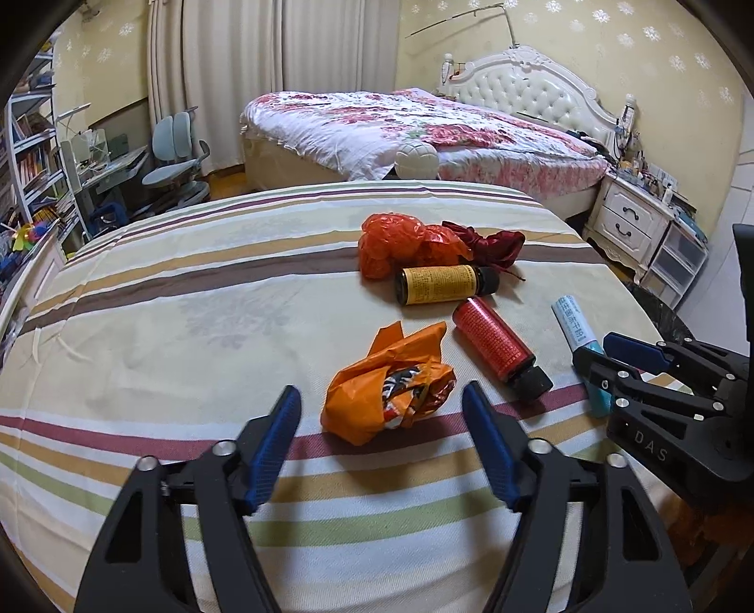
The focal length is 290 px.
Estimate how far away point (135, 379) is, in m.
0.134
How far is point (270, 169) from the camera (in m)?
1.392
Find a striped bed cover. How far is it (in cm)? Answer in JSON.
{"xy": [174, 330], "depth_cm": 16.4}
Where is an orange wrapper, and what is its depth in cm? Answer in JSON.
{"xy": [401, 382], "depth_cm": 10.9}
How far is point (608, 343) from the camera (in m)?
0.157
